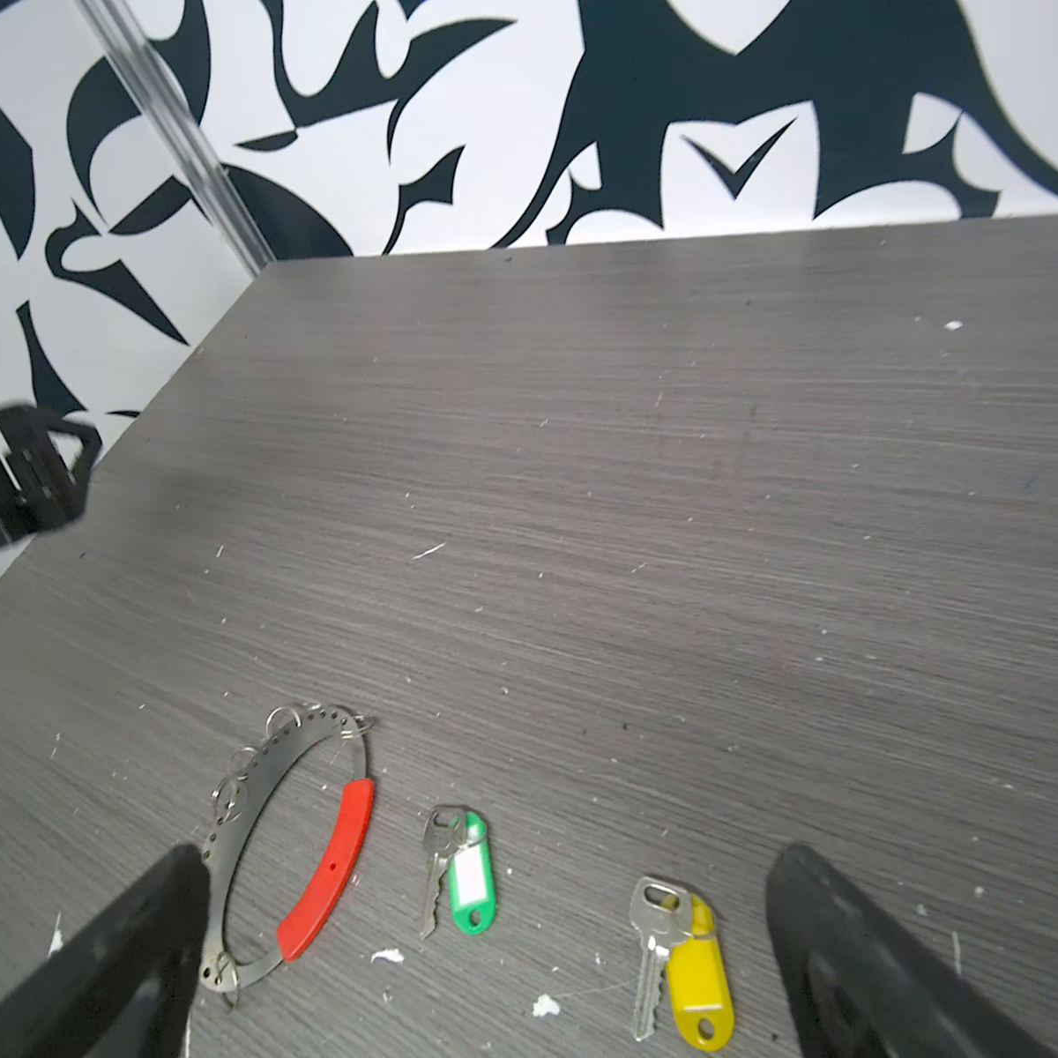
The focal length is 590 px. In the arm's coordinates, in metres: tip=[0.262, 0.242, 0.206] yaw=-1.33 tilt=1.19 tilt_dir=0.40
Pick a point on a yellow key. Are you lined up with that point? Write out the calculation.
Yellow key: pixel (692, 971)
Spot straight below the gripper: (656, 984)
Error right in the image ≈ 0.015 m
Error up in the image ≈ 0.003 m
Image right, in the arm's axes = (cos(yaw), sin(yaw)) = (cos(-1.33), sin(-1.33)) = (0.238, -0.971)
Image up, in the arm's axes = (-sin(yaw), cos(yaw)) = (0.971, 0.238)
Move = error right · image right + error up · image up = 0.015 · (0.238, -0.971) + 0.003 · (0.971, 0.238) = (0.006, -0.014) m
New position = tip + move = (0.262, 0.242) + (0.006, -0.014) = (0.268, 0.228) m
Length of the move = √(0.006² + (-0.014)²) = 0.015 m
Lined up (within 0.02 m)? 0.015 < 0.02, so yes
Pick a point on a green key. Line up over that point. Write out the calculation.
Green key: pixel (463, 871)
Spot straight below the gripper: (656, 984)
Error right in the image ≈ -0.082 m
Error up in the image ≈ 0.043 m
Image right, in the arm's axes = (cos(yaw), sin(yaw)) = (cos(-1.33), sin(-1.33)) = (0.238, -0.971)
Image up, in the arm's axes = (-sin(yaw), cos(yaw)) = (0.971, 0.238)
Move = error right · image right + error up · image up = -0.082 · (0.238, -0.971) + 0.043 · (0.971, 0.238) = (0.022, 0.090) m
New position = tip + move = (0.262, 0.242) + (0.022, 0.090) = (0.284, 0.332) m
Length of the move = √(0.022² + 0.090²) = 0.093 m
Lined up already (within 0.02 m)? 0.093 ≥ 0.02, so no
